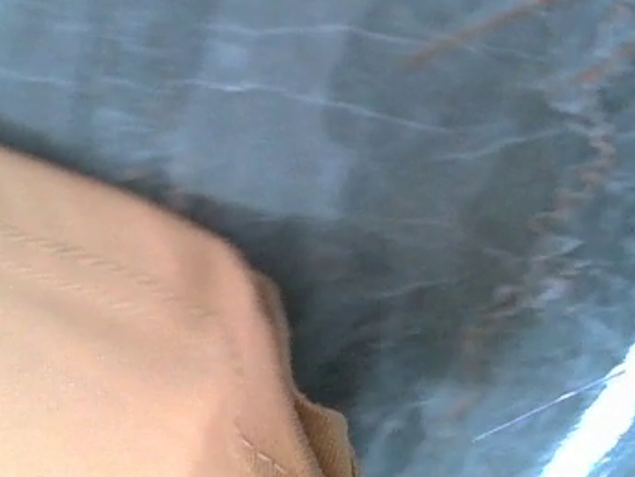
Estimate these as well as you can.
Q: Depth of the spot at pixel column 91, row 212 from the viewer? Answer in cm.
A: approximately 10.9 cm
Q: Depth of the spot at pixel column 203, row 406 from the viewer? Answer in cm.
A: approximately 11.6 cm
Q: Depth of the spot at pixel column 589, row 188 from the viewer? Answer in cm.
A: approximately 9.1 cm
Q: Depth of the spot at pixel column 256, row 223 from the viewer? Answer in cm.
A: approximately 10.5 cm
